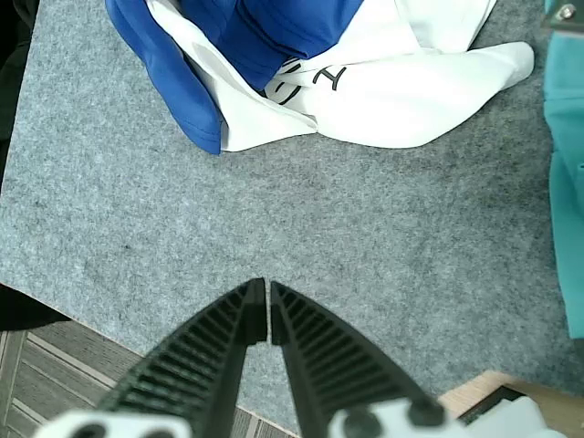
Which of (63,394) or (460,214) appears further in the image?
(63,394)

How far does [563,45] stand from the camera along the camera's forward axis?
8.63 inches

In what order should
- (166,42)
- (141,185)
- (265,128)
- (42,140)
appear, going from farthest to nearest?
1. (42,140)
2. (141,185)
3. (265,128)
4. (166,42)

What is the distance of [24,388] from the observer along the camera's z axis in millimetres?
1208

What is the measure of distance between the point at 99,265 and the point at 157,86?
0.159 metres

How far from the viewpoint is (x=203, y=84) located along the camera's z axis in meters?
0.255

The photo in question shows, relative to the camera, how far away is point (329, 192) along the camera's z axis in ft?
0.894

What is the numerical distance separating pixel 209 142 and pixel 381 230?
5.14 inches

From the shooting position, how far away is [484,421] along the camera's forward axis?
228 mm

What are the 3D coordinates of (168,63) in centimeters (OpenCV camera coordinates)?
(-6.8, -8.7, 23.0)

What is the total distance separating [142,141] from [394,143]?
200mm

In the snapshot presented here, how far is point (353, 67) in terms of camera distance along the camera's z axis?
231mm

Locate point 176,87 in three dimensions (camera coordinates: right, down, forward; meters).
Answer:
(-0.070, -0.082, 0.255)

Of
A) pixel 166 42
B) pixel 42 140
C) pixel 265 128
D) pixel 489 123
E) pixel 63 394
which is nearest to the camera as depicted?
pixel 166 42

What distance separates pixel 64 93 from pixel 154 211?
0.143 m

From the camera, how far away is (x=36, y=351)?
1.190 m

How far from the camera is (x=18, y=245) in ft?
1.245

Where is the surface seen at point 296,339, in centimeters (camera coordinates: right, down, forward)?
(0.1, 3.0, 10.2)

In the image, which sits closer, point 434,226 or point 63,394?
point 434,226

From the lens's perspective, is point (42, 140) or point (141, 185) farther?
point (42, 140)

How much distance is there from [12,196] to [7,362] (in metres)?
1.126

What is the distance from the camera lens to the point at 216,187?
0.304m

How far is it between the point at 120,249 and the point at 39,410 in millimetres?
1161
